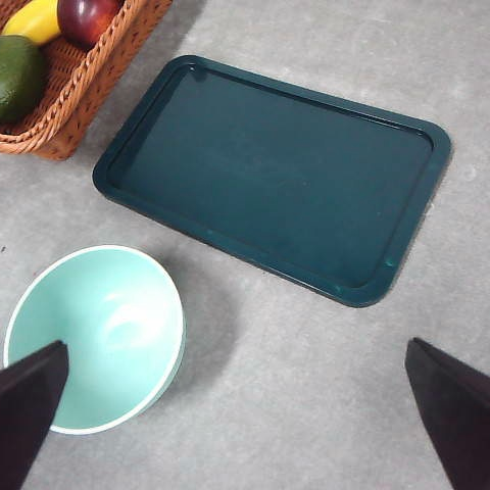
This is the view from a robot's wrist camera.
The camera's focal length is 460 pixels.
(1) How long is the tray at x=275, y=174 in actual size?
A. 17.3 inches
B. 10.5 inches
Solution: B
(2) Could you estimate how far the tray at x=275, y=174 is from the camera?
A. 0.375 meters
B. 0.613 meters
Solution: A
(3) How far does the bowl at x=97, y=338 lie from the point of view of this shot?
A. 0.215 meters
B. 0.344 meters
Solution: B
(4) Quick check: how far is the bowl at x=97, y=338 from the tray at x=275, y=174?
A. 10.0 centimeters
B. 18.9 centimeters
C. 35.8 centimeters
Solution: B
